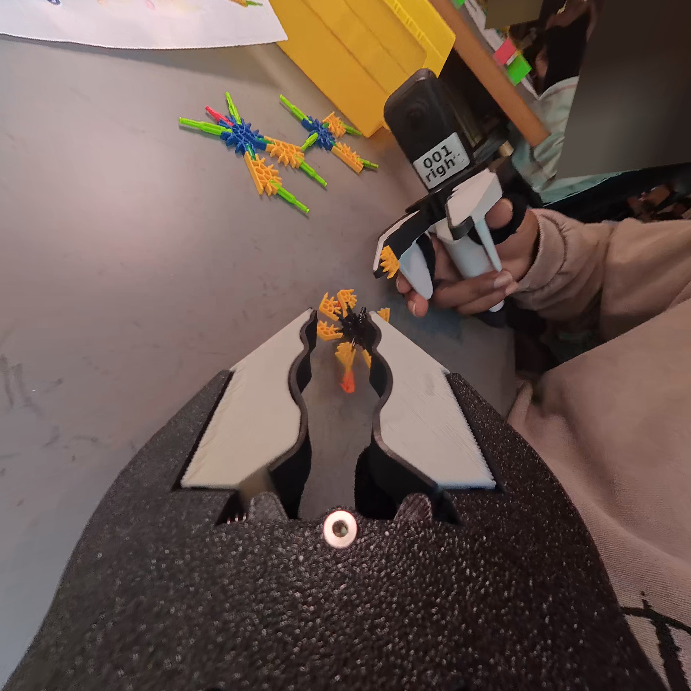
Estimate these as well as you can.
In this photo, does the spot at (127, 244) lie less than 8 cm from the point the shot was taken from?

no

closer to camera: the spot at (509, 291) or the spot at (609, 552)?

Going with the spot at (609, 552).

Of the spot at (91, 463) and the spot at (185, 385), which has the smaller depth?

Looks like the spot at (91, 463).

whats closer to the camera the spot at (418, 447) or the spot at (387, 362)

The spot at (418, 447) sits closer.

